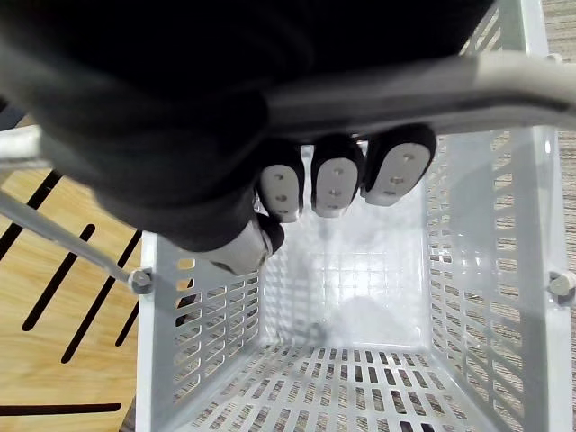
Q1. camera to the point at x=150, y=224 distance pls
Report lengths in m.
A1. about 0.069 m

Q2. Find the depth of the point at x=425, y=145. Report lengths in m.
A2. about 0.070 m

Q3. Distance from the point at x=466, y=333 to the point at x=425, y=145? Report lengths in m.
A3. about 0.239 m

